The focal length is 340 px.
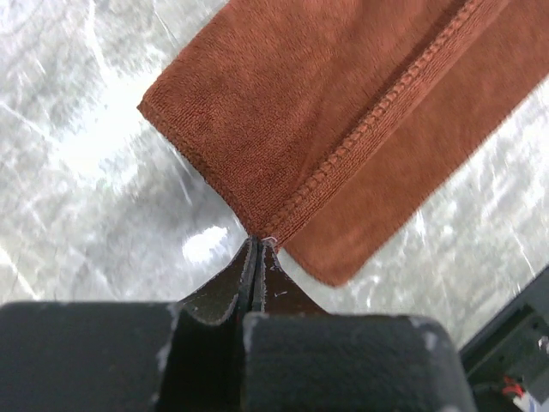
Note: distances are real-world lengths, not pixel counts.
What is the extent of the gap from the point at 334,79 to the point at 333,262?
0.114m

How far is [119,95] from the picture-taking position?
168 millimetres

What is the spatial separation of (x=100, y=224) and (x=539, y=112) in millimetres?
298

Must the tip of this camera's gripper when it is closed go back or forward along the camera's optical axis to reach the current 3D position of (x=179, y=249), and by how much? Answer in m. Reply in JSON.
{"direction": "forward", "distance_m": 0.048}

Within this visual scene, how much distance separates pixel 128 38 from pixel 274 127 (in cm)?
8.3

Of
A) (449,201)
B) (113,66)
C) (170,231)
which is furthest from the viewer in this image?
(449,201)

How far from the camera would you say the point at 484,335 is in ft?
0.934

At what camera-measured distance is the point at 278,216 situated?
0.164 meters

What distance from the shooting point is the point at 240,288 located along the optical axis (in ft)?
0.298

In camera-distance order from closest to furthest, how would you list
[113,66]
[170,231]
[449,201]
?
1. [113,66]
2. [170,231]
3. [449,201]

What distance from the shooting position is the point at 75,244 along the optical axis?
0.182m

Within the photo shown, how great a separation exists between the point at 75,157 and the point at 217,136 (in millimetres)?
74

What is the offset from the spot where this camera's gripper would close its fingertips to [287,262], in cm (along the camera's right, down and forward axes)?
(1.5, 1.7, 6.9)

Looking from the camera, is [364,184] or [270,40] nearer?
[270,40]

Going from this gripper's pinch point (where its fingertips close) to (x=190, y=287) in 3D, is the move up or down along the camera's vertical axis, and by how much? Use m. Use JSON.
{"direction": "down", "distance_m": 0.031}

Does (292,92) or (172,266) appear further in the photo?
(172,266)

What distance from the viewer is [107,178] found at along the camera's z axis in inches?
6.98

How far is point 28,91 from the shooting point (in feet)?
0.519

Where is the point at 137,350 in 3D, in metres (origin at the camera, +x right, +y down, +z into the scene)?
(-0.013, 0.013, 0.031)

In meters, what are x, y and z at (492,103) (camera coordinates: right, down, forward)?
(0.144, -0.069, 0.217)

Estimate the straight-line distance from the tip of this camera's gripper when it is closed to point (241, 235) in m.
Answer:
0.058

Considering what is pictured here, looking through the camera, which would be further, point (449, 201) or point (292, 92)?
point (449, 201)

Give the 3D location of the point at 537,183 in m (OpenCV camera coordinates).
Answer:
(0.201, -0.019, 0.252)

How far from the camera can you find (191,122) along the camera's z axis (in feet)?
0.545

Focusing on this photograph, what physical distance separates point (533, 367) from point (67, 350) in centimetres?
38.8

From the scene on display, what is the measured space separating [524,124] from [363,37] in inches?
5.71

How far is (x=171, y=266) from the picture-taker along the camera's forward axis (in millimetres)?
199
